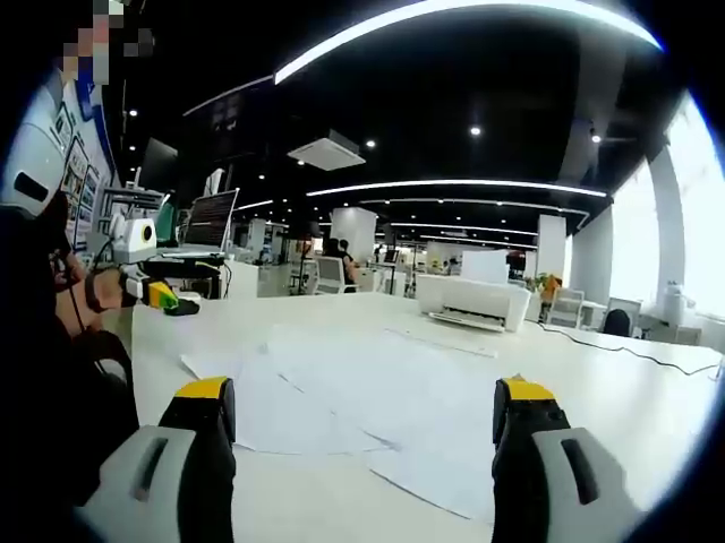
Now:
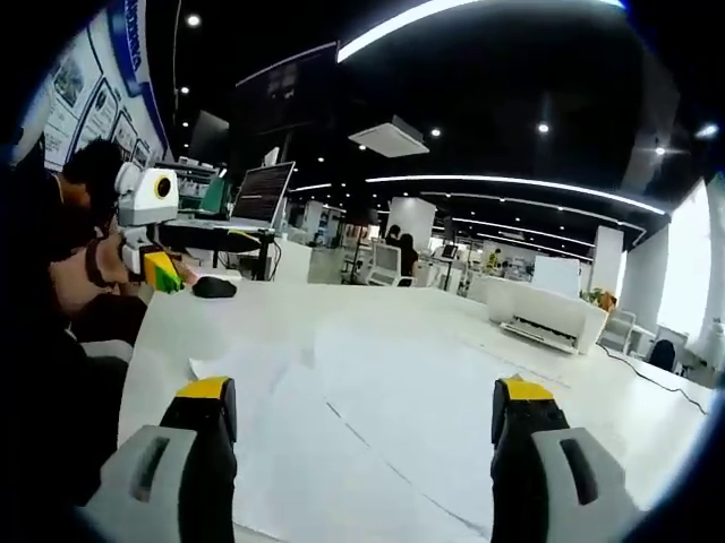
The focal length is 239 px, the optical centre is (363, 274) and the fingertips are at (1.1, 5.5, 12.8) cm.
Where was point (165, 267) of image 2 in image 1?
[167, 292]
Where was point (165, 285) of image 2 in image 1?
[168, 304]
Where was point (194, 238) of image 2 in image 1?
[166, 269]
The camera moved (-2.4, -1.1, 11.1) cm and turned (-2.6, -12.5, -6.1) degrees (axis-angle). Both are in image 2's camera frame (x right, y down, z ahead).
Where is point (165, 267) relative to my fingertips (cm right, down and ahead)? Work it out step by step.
Match in image 1: (167, 292)
Lens distortion: too large to triangulate
Depth by eye ≈ 13.9 cm
Right of the camera ≈ -15.4 cm
Down from the camera ≈ -0.6 cm
Offset = (right, down, depth) - fingertips = (-15.4, -0.6, 13.9) - (1.1, 5.5, 12.8) = (-16.5, -6.1, 1.1) cm
Between the fingers? no
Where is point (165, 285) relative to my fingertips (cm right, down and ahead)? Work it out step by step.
Match in image 1: (168, 304)
Lens distortion: too large to triangulate
Depth by eye ≈ 13.9 cm
Right of the camera ≈ -15.4 cm
Down from the camera ≈ 0.9 cm
Offset = (right, down, depth) - fingertips = (-15.4, 0.9, 13.9) - (1.1, 5.5, 12.8) = (-16.5, -4.6, 1.1) cm
Between the fingers? no
